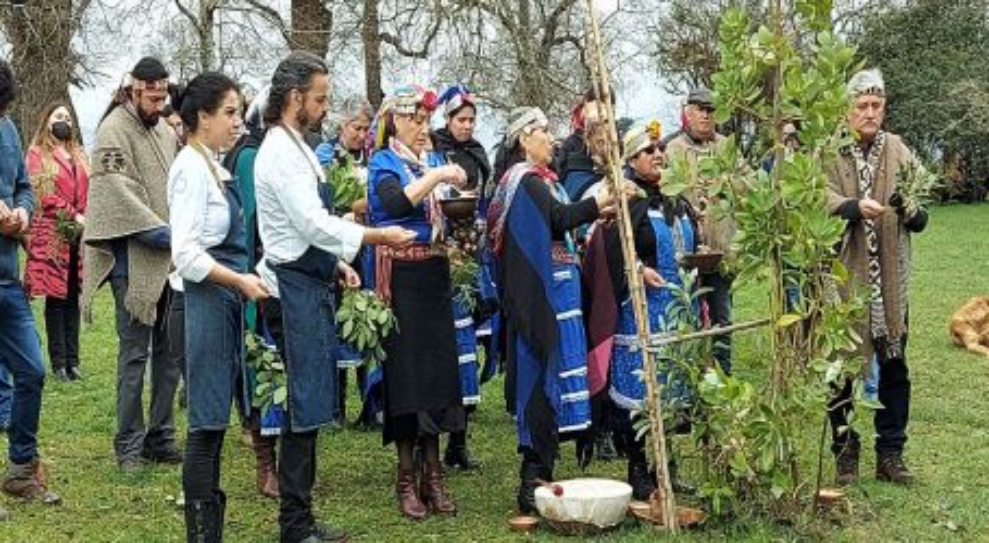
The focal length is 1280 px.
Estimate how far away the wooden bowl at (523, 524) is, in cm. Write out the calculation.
Opposite edges: (507, 522), (539, 522)
Actual size ≈ 14.2 cm
Apparent size = 539 - 507 = 32 px
Distance = focal length · actual size / apparent size = 1280 · 14.2 / 32 = 568.0 cm
